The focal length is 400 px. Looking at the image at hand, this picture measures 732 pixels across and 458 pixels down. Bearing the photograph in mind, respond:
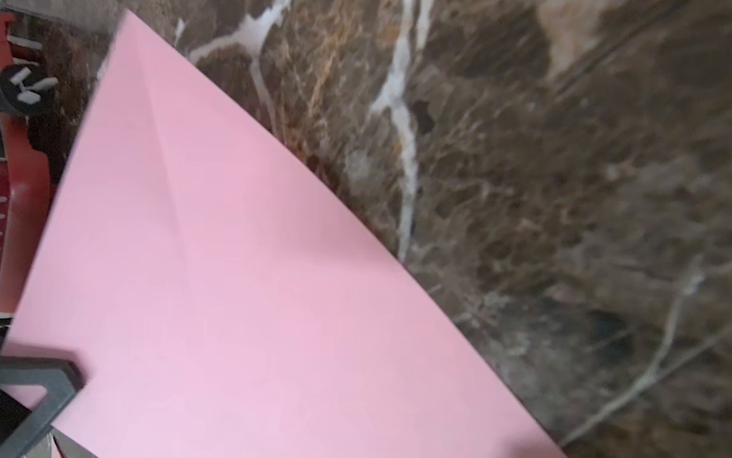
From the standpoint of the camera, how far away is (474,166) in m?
0.10

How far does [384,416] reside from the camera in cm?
11.1

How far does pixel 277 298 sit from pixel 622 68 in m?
0.10

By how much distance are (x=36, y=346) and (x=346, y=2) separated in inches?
6.62

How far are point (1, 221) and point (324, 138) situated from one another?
1.073ft

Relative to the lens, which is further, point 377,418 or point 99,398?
point 99,398

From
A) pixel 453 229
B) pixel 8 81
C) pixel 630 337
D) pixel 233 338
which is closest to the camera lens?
pixel 630 337

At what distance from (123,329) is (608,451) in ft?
0.53

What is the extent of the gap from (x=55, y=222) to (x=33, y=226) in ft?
0.75

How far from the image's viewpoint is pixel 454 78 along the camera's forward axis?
107 millimetres

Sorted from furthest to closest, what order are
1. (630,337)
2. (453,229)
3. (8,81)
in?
(8,81) > (453,229) > (630,337)

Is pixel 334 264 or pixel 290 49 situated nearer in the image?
pixel 334 264

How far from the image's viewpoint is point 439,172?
0.11 metres

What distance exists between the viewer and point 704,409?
0.262 feet

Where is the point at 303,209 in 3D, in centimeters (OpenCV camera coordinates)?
(-2.0, -0.6, 12.7)

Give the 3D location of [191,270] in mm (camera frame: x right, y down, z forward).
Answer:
(-68, 15, 146)

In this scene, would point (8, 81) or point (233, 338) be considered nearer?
point (233, 338)

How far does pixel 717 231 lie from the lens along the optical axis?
0.08 metres

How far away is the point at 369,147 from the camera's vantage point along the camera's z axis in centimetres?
12.1

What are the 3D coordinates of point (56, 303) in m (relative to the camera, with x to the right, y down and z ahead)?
(-0.126, 0.028, 0.143)

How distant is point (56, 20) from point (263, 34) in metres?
0.27

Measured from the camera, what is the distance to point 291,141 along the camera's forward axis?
140 millimetres

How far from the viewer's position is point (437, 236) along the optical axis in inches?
4.29
